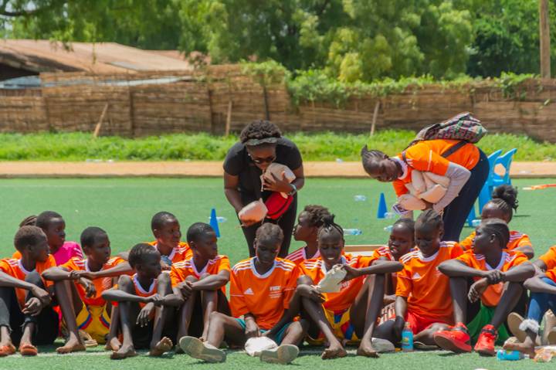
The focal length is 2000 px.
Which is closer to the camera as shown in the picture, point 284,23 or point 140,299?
point 140,299

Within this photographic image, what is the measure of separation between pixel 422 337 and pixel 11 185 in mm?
27385

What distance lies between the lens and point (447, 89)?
51.5m

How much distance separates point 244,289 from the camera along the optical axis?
14.1 meters

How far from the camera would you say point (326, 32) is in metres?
70.7

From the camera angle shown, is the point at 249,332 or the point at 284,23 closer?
the point at 249,332

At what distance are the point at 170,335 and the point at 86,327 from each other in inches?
40.1

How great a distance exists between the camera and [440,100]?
170 feet

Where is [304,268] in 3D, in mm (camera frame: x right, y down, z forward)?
(192, 602, 14445)

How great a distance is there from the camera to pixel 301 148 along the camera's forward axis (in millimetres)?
49656

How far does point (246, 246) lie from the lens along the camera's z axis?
926 inches

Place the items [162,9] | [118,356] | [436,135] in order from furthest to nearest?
[162,9] → [436,135] → [118,356]

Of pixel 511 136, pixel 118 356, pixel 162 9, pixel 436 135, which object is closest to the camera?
pixel 118 356

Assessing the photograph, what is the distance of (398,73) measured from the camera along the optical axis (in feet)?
222

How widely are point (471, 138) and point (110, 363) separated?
14.3ft

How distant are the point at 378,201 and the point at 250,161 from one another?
57.8 feet

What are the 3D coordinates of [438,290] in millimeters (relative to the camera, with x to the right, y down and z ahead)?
(1122, 741, 14008)

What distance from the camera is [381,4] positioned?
6694cm

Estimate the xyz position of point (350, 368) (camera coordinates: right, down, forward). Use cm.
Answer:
(45, 115, 1250)

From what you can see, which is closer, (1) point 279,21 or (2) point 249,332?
(2) point 249,332

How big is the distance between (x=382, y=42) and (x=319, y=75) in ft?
33.2

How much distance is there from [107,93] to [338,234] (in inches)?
1673

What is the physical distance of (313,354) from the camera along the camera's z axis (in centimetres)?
1350
